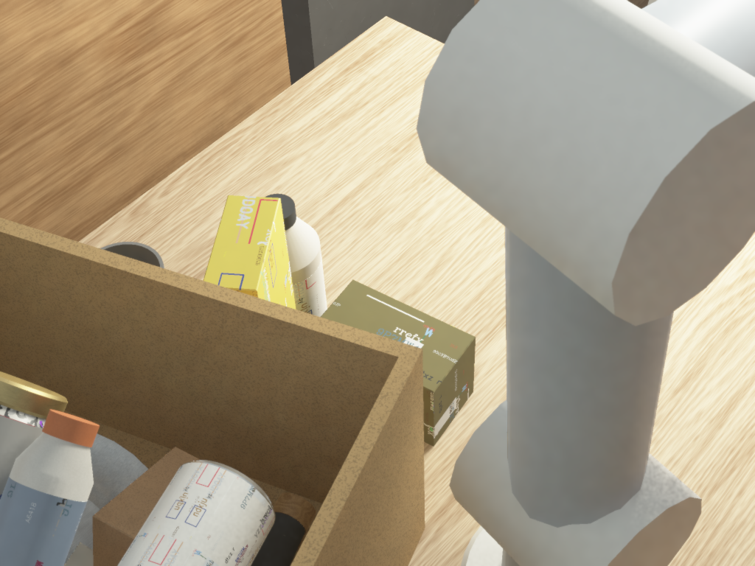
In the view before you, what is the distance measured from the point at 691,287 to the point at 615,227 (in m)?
0.08

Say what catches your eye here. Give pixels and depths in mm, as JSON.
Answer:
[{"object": "bottle", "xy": [47, 493], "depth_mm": 646}]

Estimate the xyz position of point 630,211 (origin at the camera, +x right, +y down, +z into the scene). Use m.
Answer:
(0.091, -0.026, 0.414)

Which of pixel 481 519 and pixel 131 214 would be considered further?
pixel 131 214

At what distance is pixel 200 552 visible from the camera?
640 millimetres

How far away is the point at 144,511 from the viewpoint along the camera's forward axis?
2.405 feet

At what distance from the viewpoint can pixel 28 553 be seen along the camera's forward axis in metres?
0.64

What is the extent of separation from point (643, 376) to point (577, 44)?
186 millimetres

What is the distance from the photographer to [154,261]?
95.9 centimetres

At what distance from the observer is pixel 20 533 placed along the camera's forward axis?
0.64 m

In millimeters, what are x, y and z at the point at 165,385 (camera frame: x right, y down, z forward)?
(-156, 75, 852)

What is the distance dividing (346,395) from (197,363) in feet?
0.39

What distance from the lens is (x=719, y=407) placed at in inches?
36.86

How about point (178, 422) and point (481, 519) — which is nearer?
point (481, 519)

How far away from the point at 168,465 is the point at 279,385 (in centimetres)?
9.1

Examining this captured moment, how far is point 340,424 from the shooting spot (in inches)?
31.13

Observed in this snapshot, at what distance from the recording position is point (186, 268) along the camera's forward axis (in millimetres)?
1059

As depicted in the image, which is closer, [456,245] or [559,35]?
[559,35]
